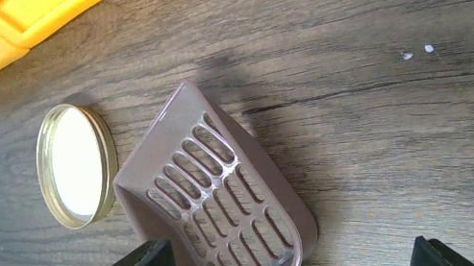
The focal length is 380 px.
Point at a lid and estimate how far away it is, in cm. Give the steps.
Pixel: (75, 149)
Edge pixels: (76, 107), (76, 228)
Span in the image = 228 − 107 = 121 px
True span ≈ 8.6 cm
Distance from the camera = focal length × true span ÷ span in the image = 380 × 8.6 ÷ 121 = 27.0 cm
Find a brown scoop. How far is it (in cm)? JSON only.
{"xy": [199, 185], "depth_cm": 19.6}
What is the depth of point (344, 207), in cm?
15.7
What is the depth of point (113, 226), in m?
0.247
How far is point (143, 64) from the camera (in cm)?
22.2
